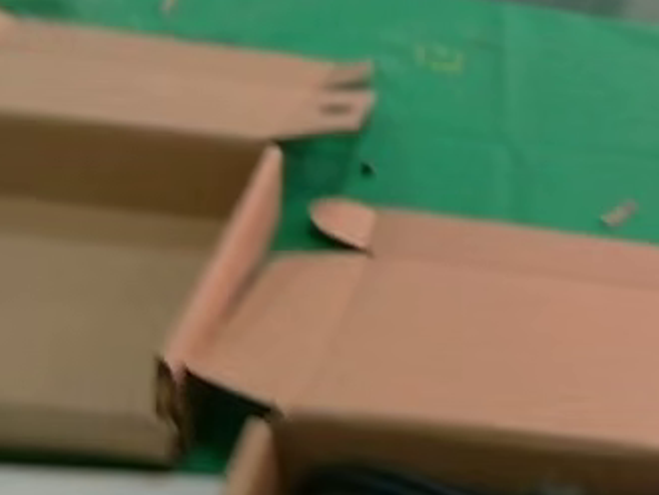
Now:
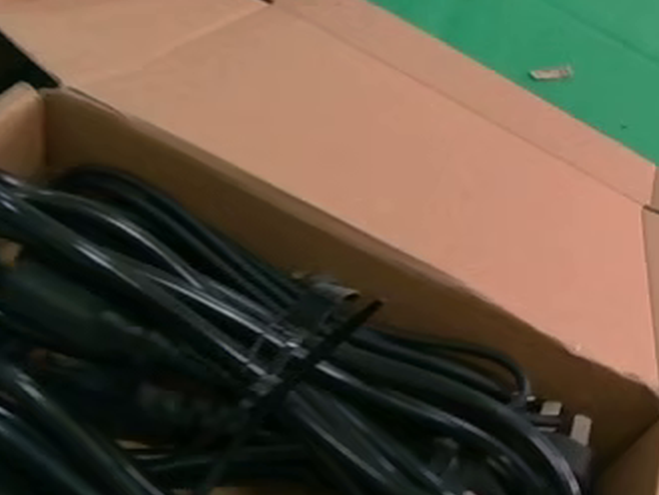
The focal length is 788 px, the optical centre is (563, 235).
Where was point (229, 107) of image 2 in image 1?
[401, 367]
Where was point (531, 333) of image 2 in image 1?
out of view
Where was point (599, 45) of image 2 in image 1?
[644, 169]
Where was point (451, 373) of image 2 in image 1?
out of view
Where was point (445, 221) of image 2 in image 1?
[616, 394]
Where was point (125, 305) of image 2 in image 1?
out of view
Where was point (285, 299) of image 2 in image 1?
out of view
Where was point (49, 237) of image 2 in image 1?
out of view
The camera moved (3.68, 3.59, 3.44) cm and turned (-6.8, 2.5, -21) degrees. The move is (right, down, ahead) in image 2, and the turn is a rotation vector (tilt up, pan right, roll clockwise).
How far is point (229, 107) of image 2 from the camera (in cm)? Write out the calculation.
Same point in image 1: (401, 367)
Lens distortion: small
With the camera's turn undone = (401, 367) rotated by (6.8, -2.5, 21) degrees = (347, 202)
Disparity in x = 347 - 229 = 118 px
Pixels from centre = 347 - 563 = -216 px
Depth = (focal length * move right - pixels from centre * move ahead) / disparity = (788 * 3.68 - (-216) * 3.44) / 118 = (2899.84 - (-743.04)) / 118 = 3642.88 / 118 = 30.9 cm
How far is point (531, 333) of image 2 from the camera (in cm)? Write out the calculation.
Same point in image 1: out of view, so can't triangulate
Estimated depth ~ 28.8 cm
